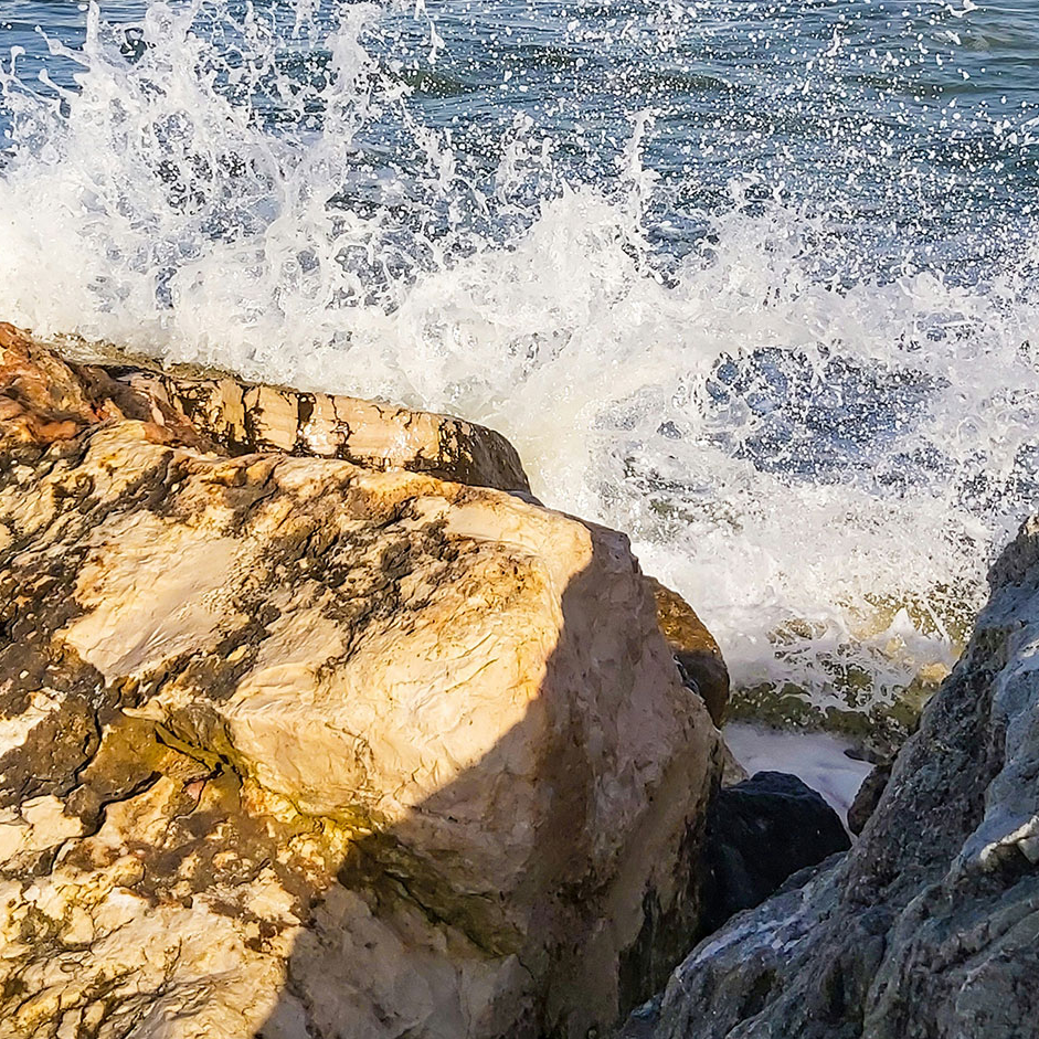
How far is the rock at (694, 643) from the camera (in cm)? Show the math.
Endpoints: (649, 578), (723, 720)
Physical size ≈ 40.2 cm
Size in pixels = √((723 − 649)² + (720 − 578)²) = 160 px
Focal length ≈ 1380 px
Distance = focal length × physical size / size in pixels = 1380 × 40.2 / 160 = 346.7 cm
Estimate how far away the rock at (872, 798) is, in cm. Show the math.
Endpoints: (889, 762), (851, 832)
Physical size ≈ 12.7 cm
Size in pixels = √((889 − 851)² + (832 − 762)²) = 80 px
Distance = focal length × physical size / size in pixels = 1380 × 12.7 / 80 = 219.1 cm
